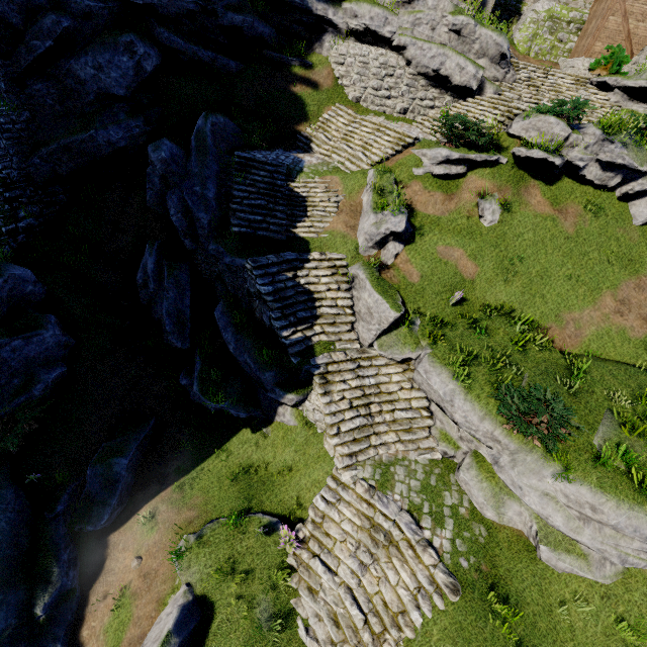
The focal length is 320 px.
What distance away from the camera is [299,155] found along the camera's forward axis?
51.3 feet

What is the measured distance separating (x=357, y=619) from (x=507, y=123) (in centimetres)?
1892

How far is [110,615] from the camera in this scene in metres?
9.34

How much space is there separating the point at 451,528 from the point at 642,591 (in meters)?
4.34

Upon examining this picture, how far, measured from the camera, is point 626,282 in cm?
1312

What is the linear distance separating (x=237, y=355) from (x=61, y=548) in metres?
7.55

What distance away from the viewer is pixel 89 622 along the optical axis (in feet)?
30.6

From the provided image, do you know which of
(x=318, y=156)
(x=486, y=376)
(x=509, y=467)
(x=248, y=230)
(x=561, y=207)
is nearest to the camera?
(x=509, y=467)

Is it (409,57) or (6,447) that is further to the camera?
(409,57)

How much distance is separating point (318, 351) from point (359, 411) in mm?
2508

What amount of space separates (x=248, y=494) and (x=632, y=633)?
10231 mm

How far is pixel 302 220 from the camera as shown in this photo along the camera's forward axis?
44.9 feet

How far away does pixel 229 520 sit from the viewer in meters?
9.80

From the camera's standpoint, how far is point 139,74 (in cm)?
1300

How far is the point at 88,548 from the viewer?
10281 mm

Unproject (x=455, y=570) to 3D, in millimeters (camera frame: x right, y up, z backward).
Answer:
(3463, -6489, -8492)

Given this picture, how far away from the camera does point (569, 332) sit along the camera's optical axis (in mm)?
12531

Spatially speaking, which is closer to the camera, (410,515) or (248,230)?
(410,515)

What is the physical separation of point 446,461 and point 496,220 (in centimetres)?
998

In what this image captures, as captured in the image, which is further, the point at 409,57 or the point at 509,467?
the point at 409,57

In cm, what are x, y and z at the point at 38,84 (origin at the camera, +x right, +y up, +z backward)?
(-1072, 901, -1219)

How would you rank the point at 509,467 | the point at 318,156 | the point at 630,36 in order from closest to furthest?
the point at 509,467 < the point at 318,156 < the point at 630,36

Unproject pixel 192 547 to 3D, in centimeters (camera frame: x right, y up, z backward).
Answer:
(-375, -642, -927)
